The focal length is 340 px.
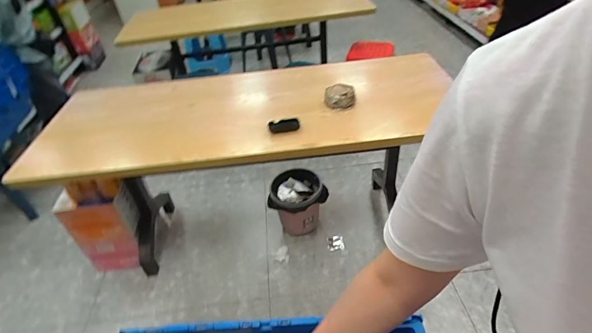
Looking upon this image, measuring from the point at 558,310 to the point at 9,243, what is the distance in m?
2.150

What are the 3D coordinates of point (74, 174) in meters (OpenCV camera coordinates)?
(-0.700, 0.026, 1.088)

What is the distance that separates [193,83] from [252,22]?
74.8cm

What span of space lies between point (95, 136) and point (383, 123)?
3.371 ft

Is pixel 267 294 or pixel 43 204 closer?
pixel 267 294

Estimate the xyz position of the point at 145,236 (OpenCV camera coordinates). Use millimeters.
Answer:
(-691, 319, 1578)

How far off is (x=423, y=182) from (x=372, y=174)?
1.726 metres

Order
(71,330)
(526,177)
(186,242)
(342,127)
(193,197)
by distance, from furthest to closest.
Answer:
1. (193,197)
2. (186,242)
3. (71,330)
4. (342,127)
5. (526,177)

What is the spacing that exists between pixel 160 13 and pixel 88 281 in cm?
153.1

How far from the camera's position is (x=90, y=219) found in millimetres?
1386

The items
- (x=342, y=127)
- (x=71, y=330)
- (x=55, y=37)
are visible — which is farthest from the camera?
(x=55, y=37)

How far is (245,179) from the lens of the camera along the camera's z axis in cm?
199.3

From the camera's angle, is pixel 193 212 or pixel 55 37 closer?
pixel 193 212

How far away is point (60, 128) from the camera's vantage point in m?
1.227

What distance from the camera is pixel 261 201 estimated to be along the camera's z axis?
1.946 m

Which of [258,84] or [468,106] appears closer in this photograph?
[468,106]

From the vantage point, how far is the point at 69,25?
231.0 centimetres

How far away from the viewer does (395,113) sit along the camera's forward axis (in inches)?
49.57

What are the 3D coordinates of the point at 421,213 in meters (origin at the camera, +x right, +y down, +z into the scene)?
(0.109, 0.041, 0.300)

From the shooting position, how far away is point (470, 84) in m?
0.228

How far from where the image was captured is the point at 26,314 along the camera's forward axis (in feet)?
4.691

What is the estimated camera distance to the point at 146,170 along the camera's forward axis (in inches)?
43.18

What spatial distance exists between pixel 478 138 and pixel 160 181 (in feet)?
5.828
